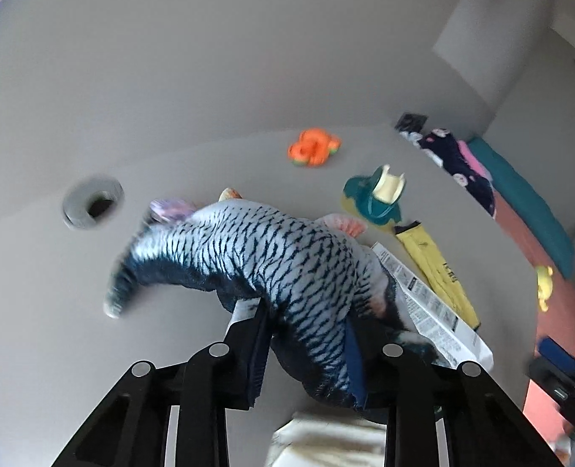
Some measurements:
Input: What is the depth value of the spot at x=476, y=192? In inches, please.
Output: 22.9 in
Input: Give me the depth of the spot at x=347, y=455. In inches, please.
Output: 4.2 in
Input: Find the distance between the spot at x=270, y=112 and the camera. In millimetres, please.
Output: 317 mm
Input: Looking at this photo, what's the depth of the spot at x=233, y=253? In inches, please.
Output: 4.1 in
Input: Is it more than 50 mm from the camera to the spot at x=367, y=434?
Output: Yes
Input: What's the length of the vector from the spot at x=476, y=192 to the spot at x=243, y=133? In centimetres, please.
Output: 63.9 cm
